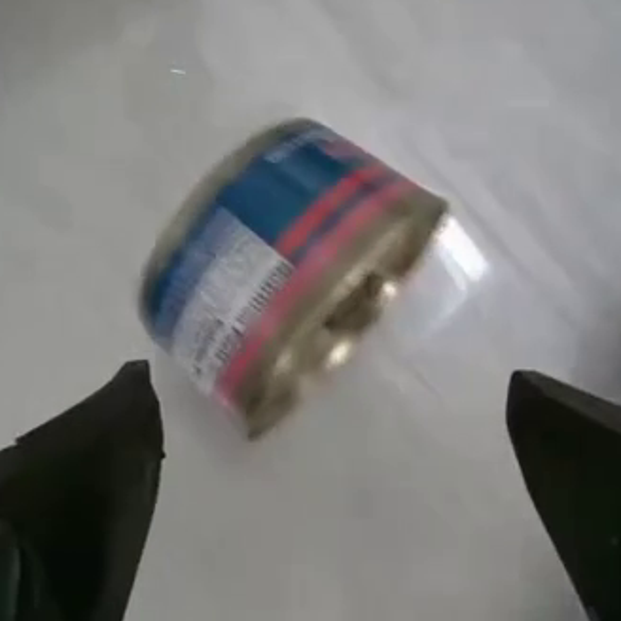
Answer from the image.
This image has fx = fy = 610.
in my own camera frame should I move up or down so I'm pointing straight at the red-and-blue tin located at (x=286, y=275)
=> up
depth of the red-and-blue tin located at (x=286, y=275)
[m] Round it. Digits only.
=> 0.12
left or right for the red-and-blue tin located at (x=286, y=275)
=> left
